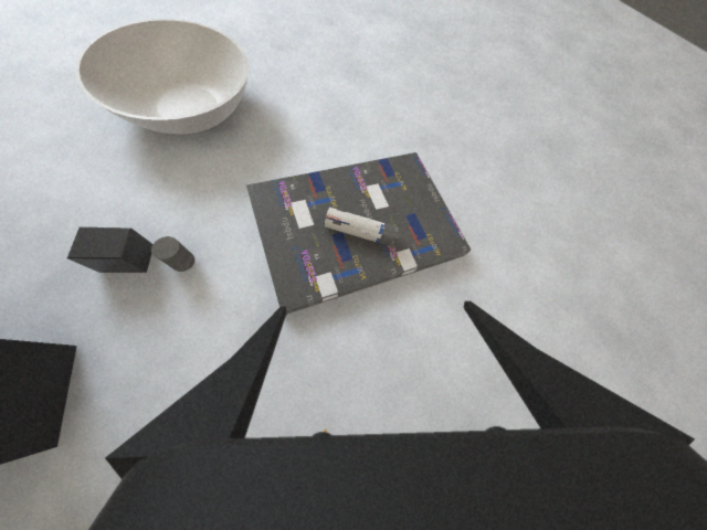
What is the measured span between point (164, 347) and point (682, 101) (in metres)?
0.835

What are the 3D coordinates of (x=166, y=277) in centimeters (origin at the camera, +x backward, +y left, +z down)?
(-21.6, 15.9, 1.1)

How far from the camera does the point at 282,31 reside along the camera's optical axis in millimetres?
362

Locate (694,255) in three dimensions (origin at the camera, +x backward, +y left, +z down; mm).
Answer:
(-308, -414, -11)

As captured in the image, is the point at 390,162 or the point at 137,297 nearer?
the point at 137,297

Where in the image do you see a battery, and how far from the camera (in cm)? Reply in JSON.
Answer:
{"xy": [361, 226], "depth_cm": 22.2}

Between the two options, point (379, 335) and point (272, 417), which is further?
point (379, 335)

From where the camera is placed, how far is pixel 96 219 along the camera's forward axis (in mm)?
226

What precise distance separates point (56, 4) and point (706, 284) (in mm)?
859

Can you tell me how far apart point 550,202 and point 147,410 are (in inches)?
17.51

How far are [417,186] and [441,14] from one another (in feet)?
1.304

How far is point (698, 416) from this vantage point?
0.233 m

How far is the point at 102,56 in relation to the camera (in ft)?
0.818

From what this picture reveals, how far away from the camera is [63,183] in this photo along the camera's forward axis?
0.769 ft

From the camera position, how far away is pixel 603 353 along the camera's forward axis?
9.60 inches

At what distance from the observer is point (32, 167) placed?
23.6 cm

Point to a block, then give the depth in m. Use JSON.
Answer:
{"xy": [111, 250], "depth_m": 0.187}

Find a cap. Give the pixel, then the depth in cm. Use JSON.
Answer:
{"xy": [172, 254], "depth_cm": 19.5}

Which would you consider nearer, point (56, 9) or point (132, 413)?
point (132, 413)

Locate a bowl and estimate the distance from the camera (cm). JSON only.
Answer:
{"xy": [165, 74], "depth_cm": 28.8}

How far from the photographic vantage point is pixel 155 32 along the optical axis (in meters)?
0.271

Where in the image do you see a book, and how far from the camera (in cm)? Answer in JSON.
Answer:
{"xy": [343, 257], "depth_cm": 22.8}
